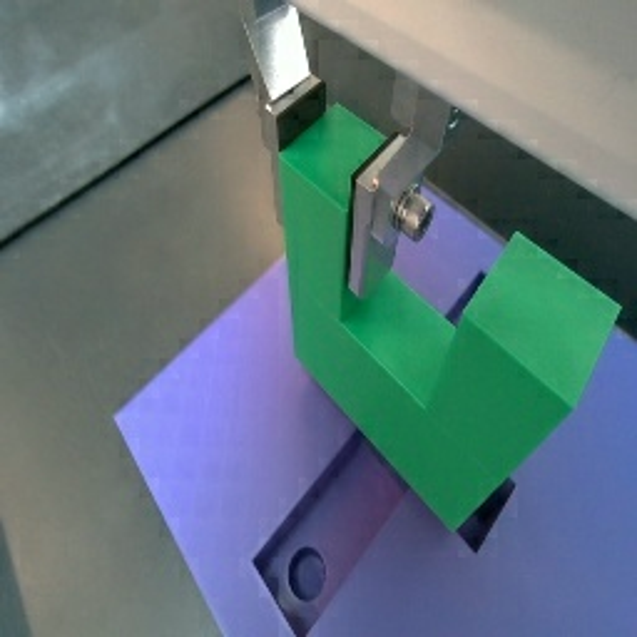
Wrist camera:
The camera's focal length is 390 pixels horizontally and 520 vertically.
Which is the more distant of point (167, 80) and point (521, 369)? point (167, 80)
Depth estimate for point (593, 170), please. Give it in cm. A rough figure will do. 6
How far is point (625, 434) from where the picture was taken (cm)? A rough figure will do. 19
